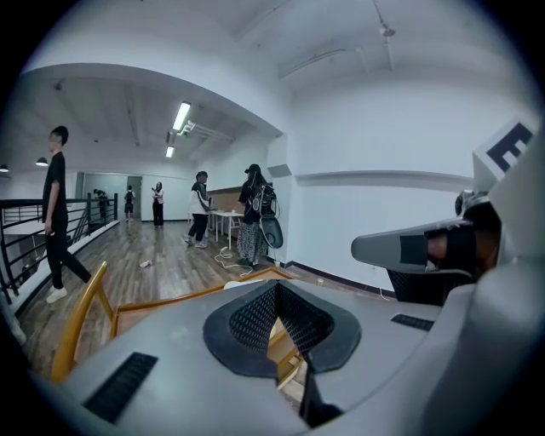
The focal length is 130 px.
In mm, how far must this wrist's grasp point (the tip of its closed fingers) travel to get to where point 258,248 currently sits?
1879

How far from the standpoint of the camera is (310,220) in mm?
1903

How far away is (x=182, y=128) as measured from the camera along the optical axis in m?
2.41

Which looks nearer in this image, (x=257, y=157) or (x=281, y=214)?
(x=281, y=214)

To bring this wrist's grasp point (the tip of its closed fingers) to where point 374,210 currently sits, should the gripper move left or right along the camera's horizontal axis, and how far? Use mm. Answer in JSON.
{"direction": "right", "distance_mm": 1158}

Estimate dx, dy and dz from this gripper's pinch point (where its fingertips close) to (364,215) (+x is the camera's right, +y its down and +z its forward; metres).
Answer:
(1.073, -0.083, 1.284)

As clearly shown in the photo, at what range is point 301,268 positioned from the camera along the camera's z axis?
2.01 meters

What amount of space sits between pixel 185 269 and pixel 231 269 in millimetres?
688

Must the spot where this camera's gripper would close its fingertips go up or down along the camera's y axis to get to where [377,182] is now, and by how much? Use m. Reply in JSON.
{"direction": "up", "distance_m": 0.476}

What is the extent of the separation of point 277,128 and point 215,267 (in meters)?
2.27

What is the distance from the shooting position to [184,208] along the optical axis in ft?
16.47

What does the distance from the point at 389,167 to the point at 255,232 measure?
6.212ft

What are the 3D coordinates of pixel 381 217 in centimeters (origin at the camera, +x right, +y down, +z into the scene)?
(122.6, -0.8, 126.7)

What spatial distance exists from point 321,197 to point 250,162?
177.7cm

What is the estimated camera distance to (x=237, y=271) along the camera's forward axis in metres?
1.78

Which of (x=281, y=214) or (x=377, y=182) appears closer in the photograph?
(x=377, y=182)

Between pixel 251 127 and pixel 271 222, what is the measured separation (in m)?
2.38

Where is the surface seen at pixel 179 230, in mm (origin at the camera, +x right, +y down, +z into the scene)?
(-3182, 398, 3652)

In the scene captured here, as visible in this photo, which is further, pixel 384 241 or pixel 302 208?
pixel 302 208

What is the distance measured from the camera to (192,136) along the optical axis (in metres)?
3.04

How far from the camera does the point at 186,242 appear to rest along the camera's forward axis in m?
2.67

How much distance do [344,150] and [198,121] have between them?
3534 mm

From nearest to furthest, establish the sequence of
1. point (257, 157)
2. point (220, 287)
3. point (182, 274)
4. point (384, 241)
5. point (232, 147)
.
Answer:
point (384, 241)
point (220, 287)
point (182, 274)
point (257, 157)
point (232, 147)

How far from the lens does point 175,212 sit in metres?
4.79

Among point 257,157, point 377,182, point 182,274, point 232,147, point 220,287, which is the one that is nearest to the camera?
point 220,287

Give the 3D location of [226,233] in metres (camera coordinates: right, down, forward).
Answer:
(-1.446, 0.449, 3.575)

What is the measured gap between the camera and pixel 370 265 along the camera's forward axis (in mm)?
1338
